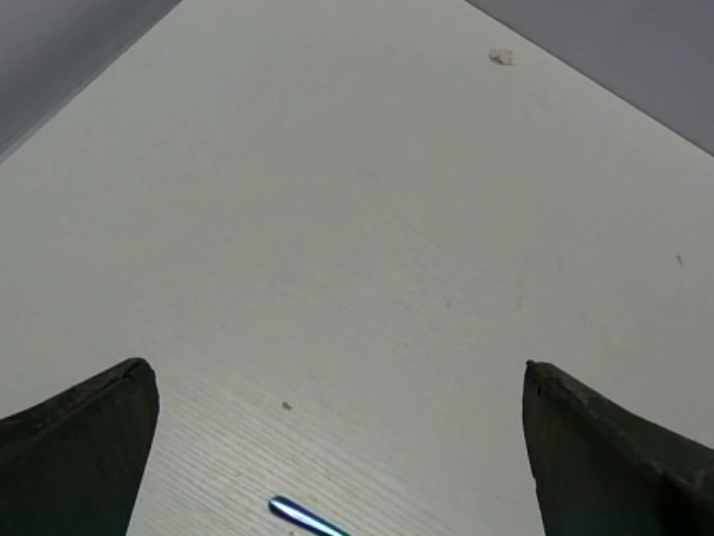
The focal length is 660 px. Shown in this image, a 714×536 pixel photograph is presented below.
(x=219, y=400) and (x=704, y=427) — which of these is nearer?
(x=219, y=400)

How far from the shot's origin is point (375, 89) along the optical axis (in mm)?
600

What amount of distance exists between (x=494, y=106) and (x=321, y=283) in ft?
0.903

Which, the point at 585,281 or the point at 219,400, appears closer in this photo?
the point at 219,400

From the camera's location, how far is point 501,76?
2.180ft

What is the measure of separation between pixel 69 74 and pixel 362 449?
37.6 centimetres

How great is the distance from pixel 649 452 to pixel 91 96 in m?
0.504

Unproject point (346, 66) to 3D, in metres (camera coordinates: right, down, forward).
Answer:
(-0.009, -0.181, 0.603)

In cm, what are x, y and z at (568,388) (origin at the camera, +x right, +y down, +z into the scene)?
(3.9, 2.2, 11.9)

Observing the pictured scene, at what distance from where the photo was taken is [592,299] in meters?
0.556

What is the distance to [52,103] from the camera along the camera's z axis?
20.78 inches

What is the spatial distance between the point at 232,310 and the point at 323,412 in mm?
93

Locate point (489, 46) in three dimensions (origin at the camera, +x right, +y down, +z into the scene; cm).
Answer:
(13.5, -22.5, 68.2)

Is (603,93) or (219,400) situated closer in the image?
(219,400)

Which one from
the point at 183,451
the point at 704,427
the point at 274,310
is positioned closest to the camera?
the point at 183,451

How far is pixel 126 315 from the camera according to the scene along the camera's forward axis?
1.403 ft

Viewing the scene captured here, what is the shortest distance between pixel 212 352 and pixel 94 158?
0.170 m

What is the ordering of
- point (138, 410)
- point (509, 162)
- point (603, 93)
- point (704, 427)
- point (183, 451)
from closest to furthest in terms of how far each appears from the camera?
point (138, 410), point (183, 451), point (704, 427), point (509, 162), point (603, 93)

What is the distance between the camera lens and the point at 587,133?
0.662m

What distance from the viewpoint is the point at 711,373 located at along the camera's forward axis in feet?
1.824

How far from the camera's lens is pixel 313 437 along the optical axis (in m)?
0.423

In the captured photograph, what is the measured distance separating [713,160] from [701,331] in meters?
0.228

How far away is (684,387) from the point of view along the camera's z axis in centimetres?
53.9
